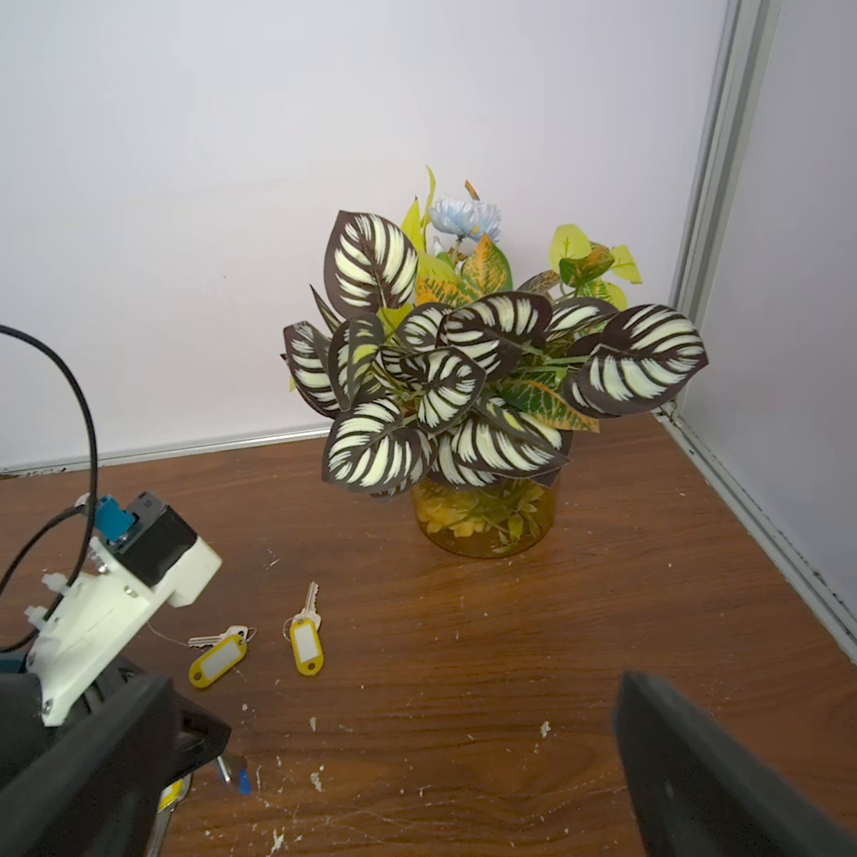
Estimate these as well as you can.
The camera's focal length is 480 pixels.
<question>Does nudging the yellow-tagged key located at [308, 653] on its right side, as the camera sees it, move it farther or closer, relative to the potted plant located at [456, 367]?
A) closer
B) farther</question>
<answer>B</answer>
<question>For a time-of-flight sensor at the lens, would the yellow-tagged key located at [308, 653] or the potted plant located at [456, 367] return its echo earlier? Choose the yellow-tagged key located at [308, 653] or the potted plant located at [456, 367].
A) the potted plant
B) the yellow-tagged key</question>
<answer>A</answer>
<question>If this camera image were flipped horizontally twice, which side of the yellow-tagged key located at [308, 653] would the potted plant located at [456, 367] be on: right or left?
A) left
B) right</question>
<answer>B</answer>
